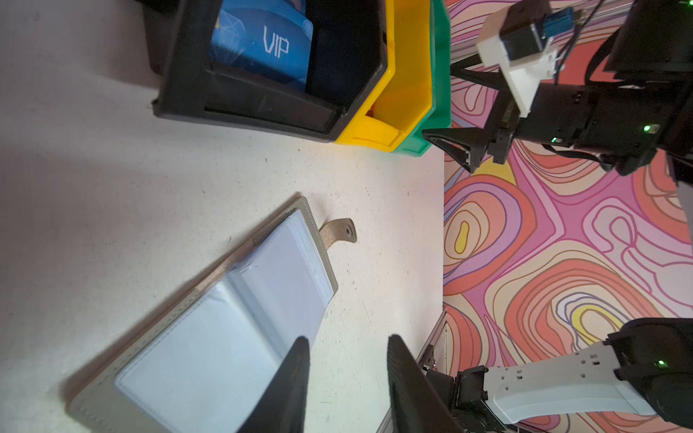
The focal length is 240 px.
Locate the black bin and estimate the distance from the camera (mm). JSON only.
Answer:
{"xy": [262, 108], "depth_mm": 129}

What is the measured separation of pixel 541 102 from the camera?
25.2cm

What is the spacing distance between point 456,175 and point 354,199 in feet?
1.880

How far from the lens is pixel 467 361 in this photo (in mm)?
750

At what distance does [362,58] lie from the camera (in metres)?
0.166

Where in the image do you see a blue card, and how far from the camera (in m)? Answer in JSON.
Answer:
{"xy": [270, 41], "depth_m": 0.152}

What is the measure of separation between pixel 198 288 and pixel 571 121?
1.143 feet

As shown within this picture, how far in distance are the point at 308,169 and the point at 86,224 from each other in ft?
0.470

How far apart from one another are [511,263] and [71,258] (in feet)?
2.697

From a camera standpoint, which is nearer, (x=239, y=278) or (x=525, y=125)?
(x=239, y=278)

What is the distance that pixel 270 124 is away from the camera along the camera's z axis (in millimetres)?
139

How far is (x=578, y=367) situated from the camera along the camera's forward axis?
1.094 feet

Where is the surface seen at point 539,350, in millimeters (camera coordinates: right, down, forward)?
(514, 345, 651)

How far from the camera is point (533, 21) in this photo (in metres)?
0.183

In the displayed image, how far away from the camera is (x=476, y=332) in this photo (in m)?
0.733

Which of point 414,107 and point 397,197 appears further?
point 397,197

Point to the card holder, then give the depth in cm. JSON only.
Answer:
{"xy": [224, 319], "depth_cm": 14.4}

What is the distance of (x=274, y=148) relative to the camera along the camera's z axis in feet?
0.600

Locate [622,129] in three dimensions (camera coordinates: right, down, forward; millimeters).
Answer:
(255, -73, 224)

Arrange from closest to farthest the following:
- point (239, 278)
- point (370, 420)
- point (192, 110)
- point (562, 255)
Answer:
point (192, 110) → point (239, 278) → point (370, 420) → point (562, 255)

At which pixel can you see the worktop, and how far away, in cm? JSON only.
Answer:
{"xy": [94, 169], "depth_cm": 10.2}
